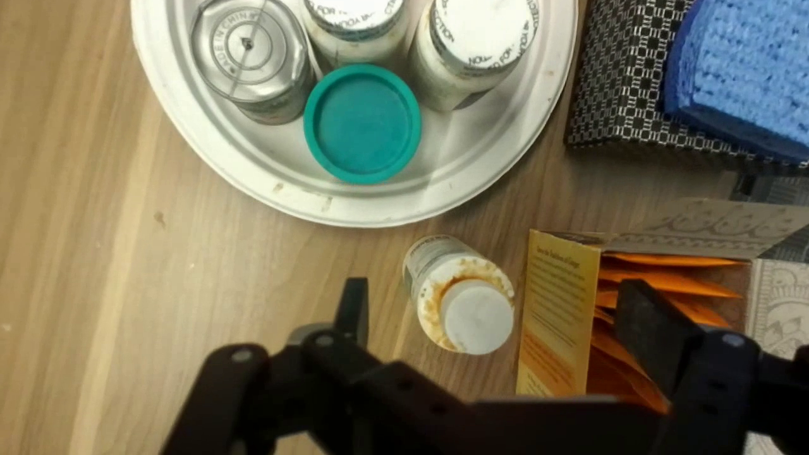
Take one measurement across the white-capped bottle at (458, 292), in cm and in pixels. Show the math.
True size ≈ 4.0 cm
Opposite edges: (429, 337), (483, 257)
Size in the image = sqrt((483 - 429)^2 + (337 - 257)^2) = 97 px
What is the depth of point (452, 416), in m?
0.082
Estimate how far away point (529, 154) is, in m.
0.262
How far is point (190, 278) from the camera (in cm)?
25.5
